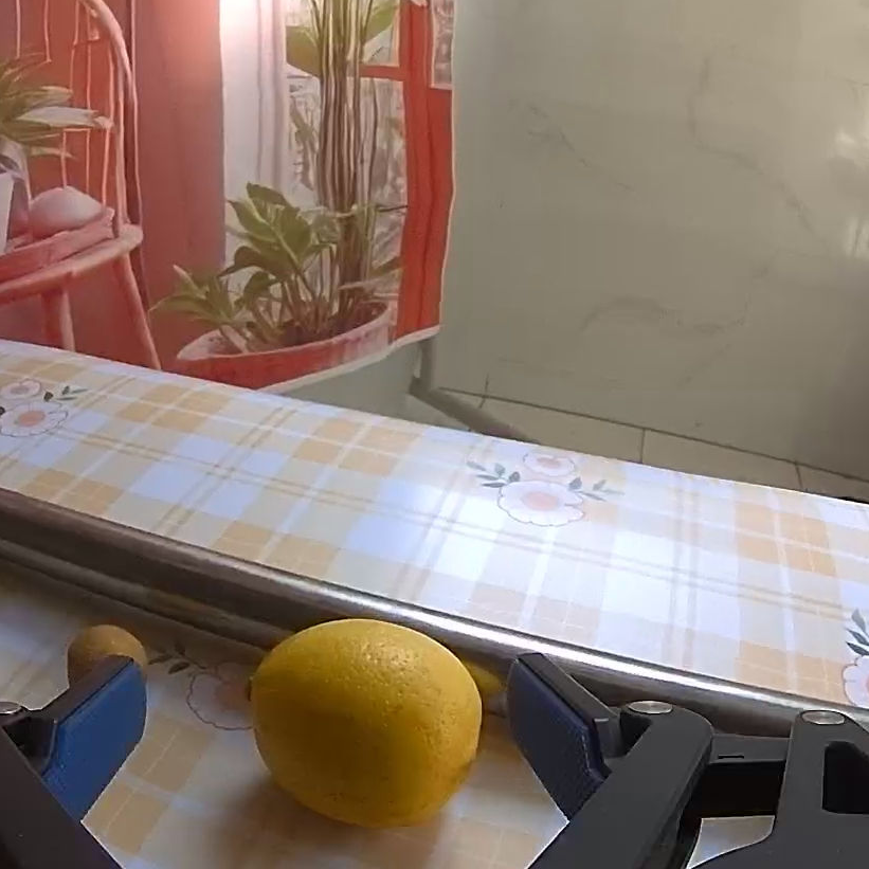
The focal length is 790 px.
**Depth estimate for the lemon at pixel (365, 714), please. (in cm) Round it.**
19 cm

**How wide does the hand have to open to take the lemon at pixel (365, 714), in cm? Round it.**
6 cm

